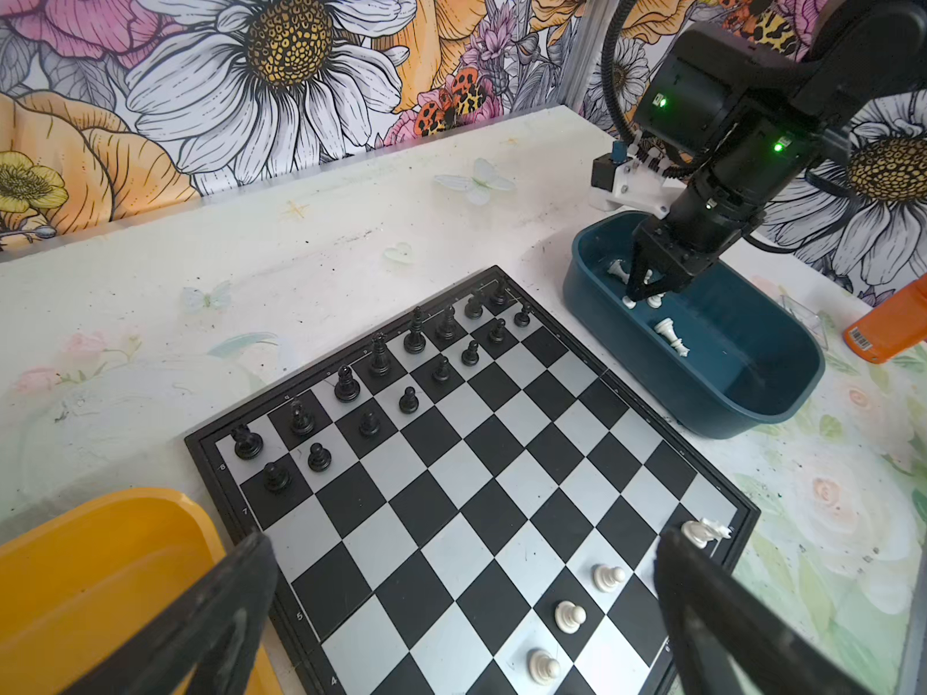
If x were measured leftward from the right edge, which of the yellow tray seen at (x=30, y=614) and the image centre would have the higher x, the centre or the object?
the object
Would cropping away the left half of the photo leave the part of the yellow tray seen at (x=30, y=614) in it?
no
